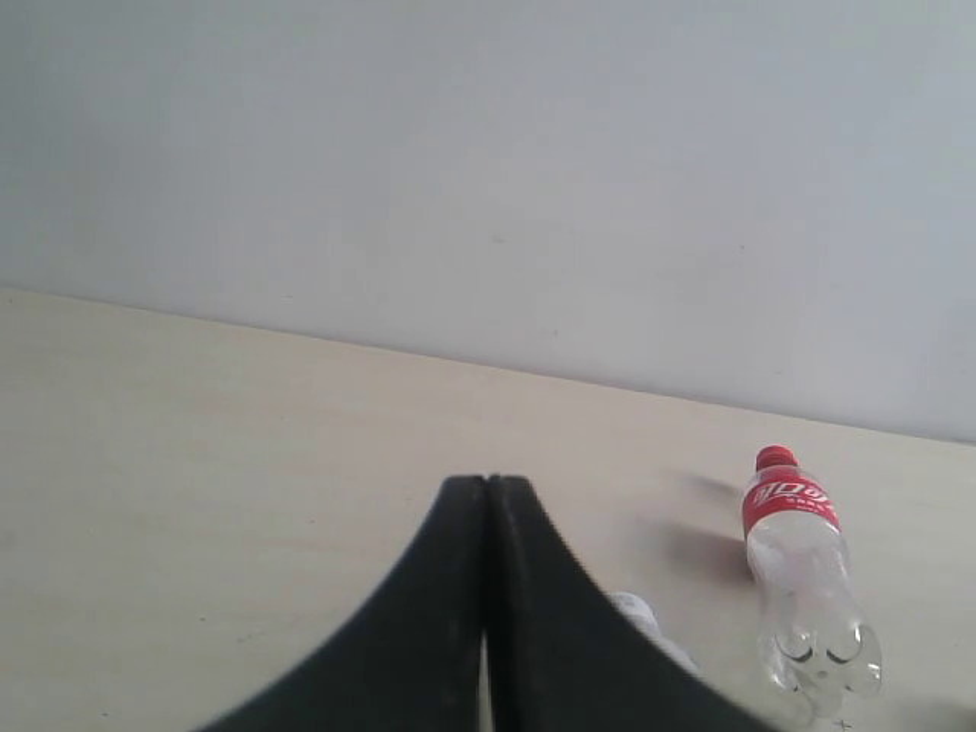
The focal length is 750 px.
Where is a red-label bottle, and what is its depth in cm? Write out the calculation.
Position in the image: (801, 566)
Endpoints: (759, 594), (851, 564)
Size in the image = √((851 - 759)² + (594 - 564)²) = 97 px
Actual size ≈ 5.1 cm
Depth = focal length · actual size / size in the image = 750 · 5.1 / 97 = 39.4 cm
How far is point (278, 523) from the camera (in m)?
0.44
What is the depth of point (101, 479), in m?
0.44
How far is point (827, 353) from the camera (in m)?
0.78
